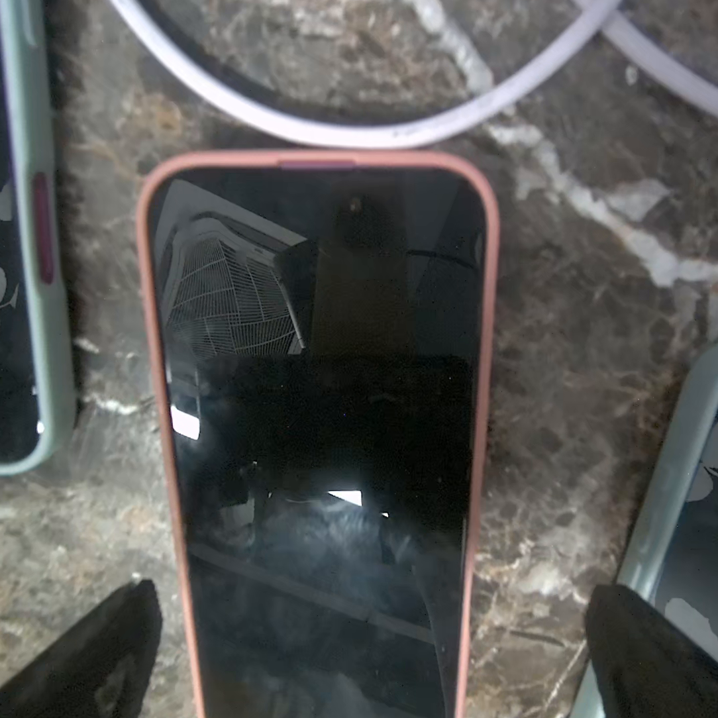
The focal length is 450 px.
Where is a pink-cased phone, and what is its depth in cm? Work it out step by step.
Position in the image: (322, 387)
Endpoints: (161, 442), (485, 442)
Span in the image = 485 − 161 = 324 px
Physical span ≈ 7.8 cm
Distance from the camera = focal length × physical span / span in the image = 450 × 7.8 / 324 = 10.8 cm
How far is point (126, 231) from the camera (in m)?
0.101
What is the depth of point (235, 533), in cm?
11.4
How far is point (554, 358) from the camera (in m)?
0.108
